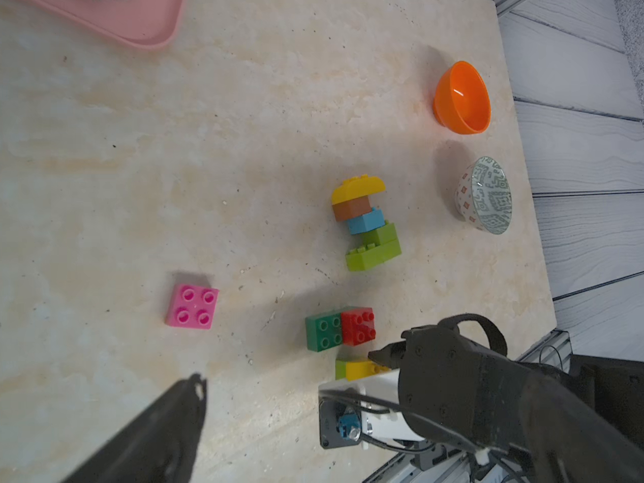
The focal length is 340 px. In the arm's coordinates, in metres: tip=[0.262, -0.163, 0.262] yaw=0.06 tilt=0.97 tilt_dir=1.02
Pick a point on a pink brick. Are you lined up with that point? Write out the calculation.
Pink brick: at (192, 306)
Where the gripper would land if it went straight down: (162, 328)
Error right in the image ≈ 0.017 m
Error up in the image ≈ 0.016 m
Image right, in the arm's axes = (cos(yaw), sin(yaw)) = (cos(0.06), sin(0.06)) = (0.998, 0.060)
Image up, in the arm's axes = (-sin(yaw), cos(yaw)) = (-0.060, 0.998)
Move = error right * image right + error up * image up = 0.017 * (0.998, 0.060) + 0.016 * (-0.060, 0.998) = (0.016, 0.017) m
Goal = tip + move = (0.262, -0.163) + (0.016, 0.017) = (0.278, -0.146) m
Distance to move = sqrt(0.016^2 + 0.017^2) = 0.023 m
Lined up (within 0.02 m)? 0.023 >= 0.02, so no
